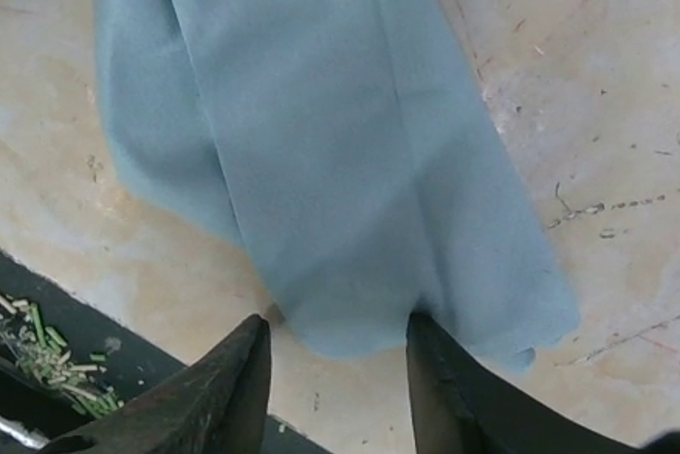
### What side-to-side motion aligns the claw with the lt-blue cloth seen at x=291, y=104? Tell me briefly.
About 1.0 cm left.

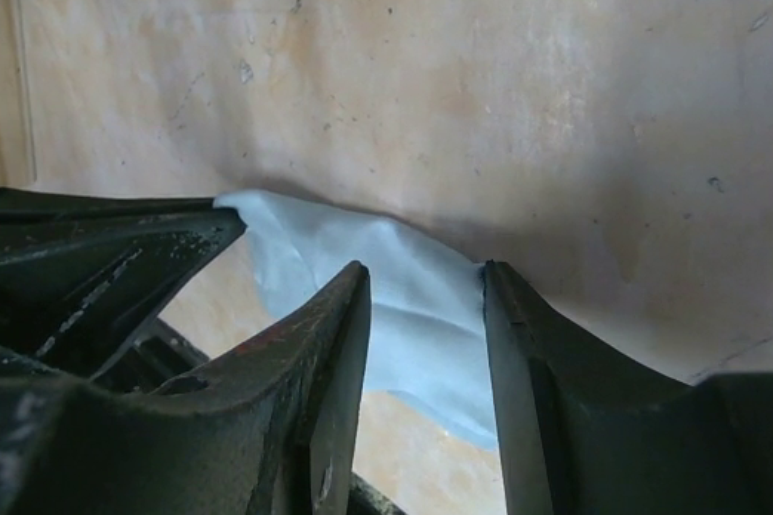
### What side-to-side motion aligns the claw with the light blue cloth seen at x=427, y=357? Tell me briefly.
About 0.2 cm left.

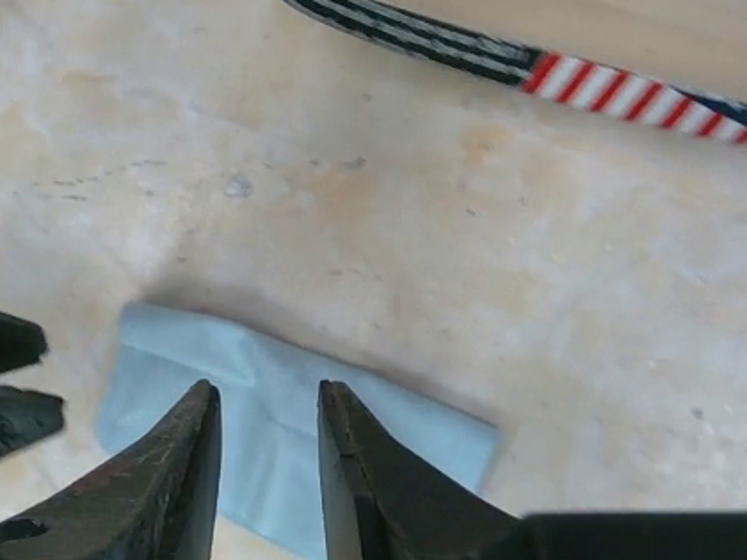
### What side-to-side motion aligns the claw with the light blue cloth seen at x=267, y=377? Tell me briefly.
About 0.4 cm left.

